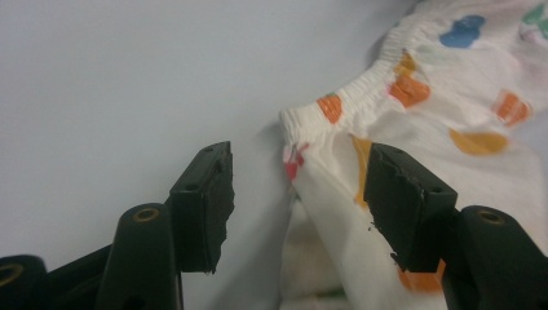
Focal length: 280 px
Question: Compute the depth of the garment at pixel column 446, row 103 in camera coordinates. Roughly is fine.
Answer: 18 centimetres

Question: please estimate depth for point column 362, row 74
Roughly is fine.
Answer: 19 centimetres

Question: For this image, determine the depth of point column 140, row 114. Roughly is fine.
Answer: 17 centimetres

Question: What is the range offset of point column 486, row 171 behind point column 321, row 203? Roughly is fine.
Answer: 4 centimetres

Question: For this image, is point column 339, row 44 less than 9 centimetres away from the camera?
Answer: no

